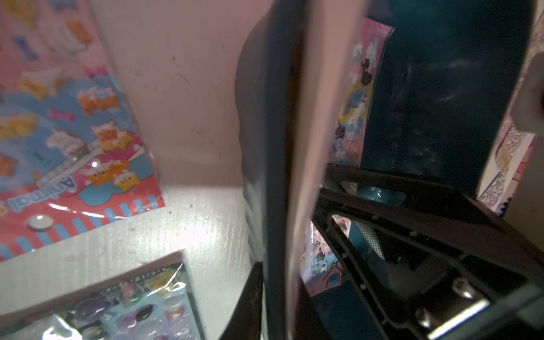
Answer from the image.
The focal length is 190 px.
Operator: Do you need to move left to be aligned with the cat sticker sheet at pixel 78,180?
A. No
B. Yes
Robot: B
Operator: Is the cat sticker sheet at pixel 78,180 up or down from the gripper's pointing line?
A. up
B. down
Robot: A
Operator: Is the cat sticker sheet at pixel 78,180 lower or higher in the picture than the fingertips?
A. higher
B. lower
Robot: A
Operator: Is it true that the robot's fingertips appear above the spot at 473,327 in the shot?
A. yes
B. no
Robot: A
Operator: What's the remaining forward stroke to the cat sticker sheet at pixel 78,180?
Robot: 0.4 inches
